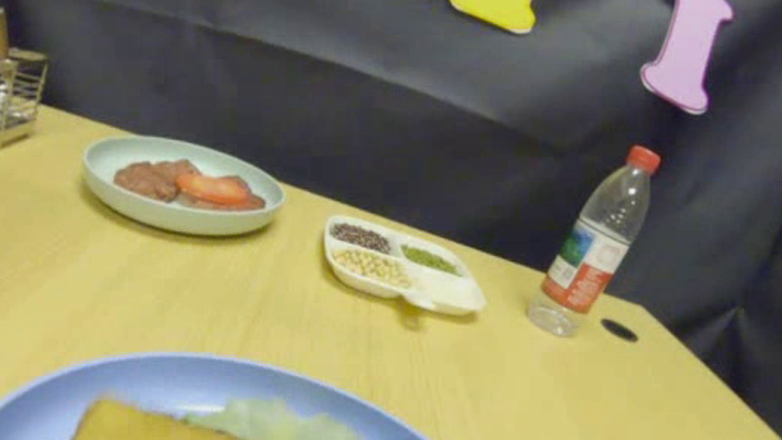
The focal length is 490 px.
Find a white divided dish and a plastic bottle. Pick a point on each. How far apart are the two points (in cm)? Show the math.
White divided dish: at (370, 270), depth ≈ 44.2 cm
Plastic bottle: at (621, 201), depth ≈ 46.3 cm
Difference in the image plane ≈ 25.9 cm
Depth difference = 46.3 - 44.2 = 2.1 cm
Total distance = √(difference in the image plane² + depth difference²) = √(25.9² + 2.1²) = 26.0 cm
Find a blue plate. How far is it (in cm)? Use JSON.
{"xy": [174, 384], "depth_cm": 20.2}
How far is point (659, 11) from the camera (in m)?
0.723
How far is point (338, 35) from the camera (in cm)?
67.4
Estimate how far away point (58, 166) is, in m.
0.408
